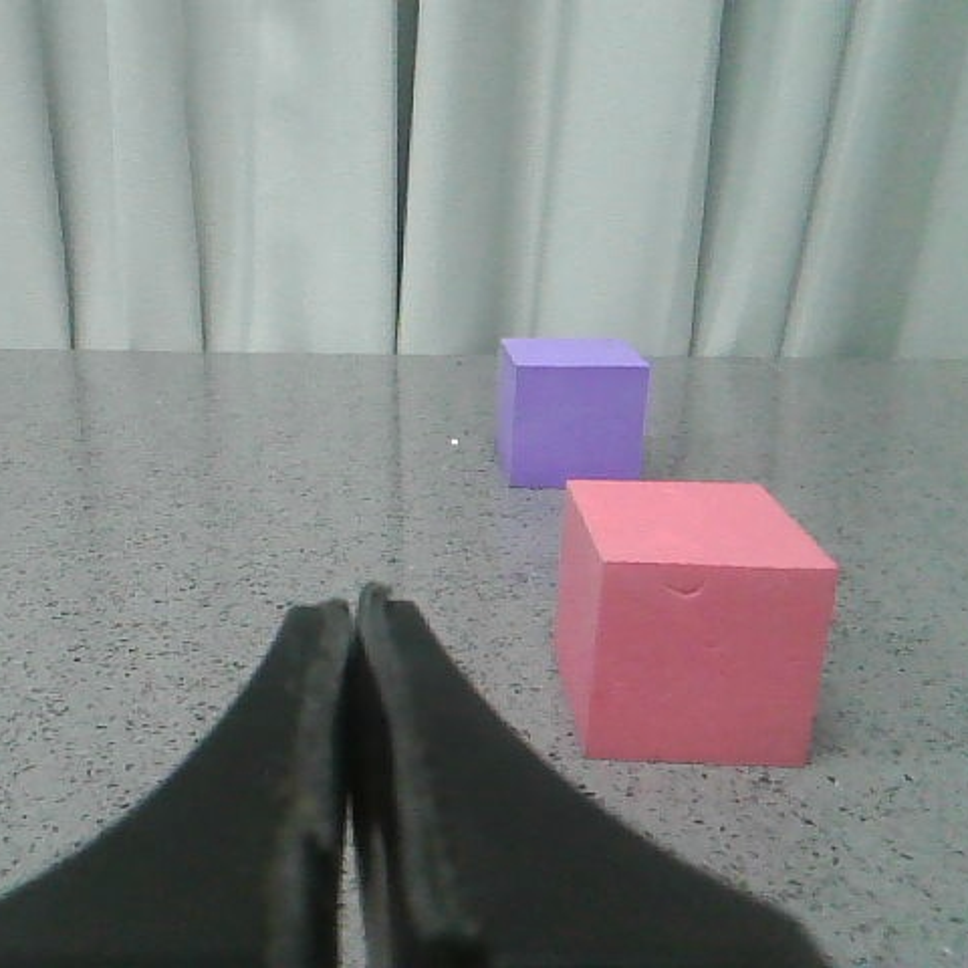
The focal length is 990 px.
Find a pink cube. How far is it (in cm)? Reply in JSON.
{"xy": [696, 589], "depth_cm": 25.5}
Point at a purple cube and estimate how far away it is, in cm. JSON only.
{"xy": [571, 394], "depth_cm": 45.4}
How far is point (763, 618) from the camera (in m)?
0.256
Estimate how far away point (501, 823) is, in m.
0.071
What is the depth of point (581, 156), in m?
0.682
